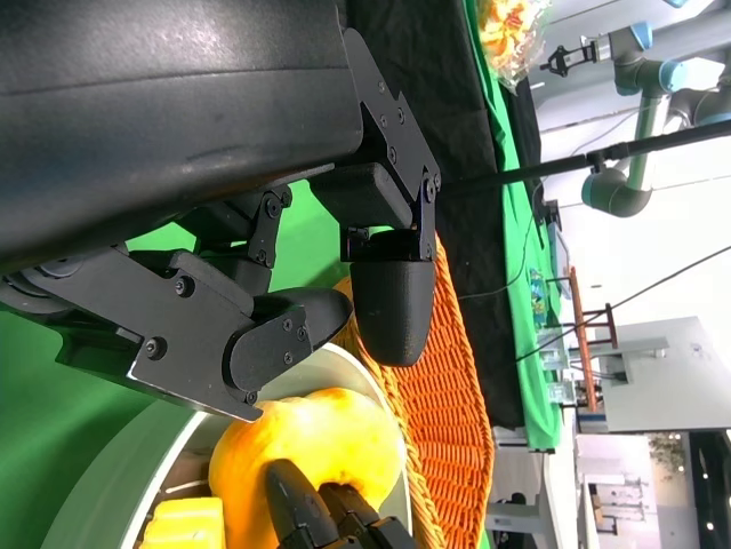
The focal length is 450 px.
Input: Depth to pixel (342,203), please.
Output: Somewhere near 12.4 centimetres.
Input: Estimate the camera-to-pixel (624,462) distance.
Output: Somewhere near 707.8 centimetres.
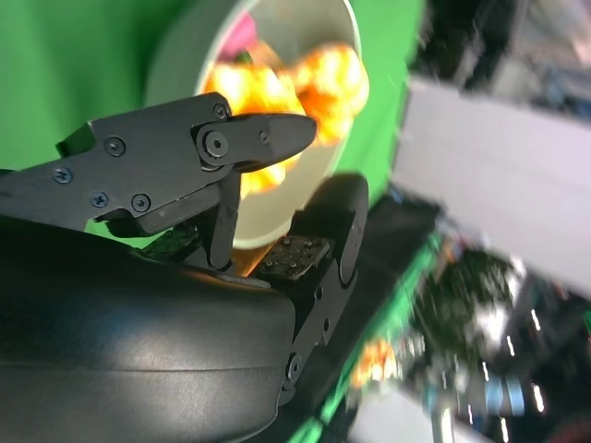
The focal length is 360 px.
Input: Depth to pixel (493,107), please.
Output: Somewhere near 217.5 centimetres.
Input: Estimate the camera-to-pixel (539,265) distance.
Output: Somewhere near 250.8 centimetres.
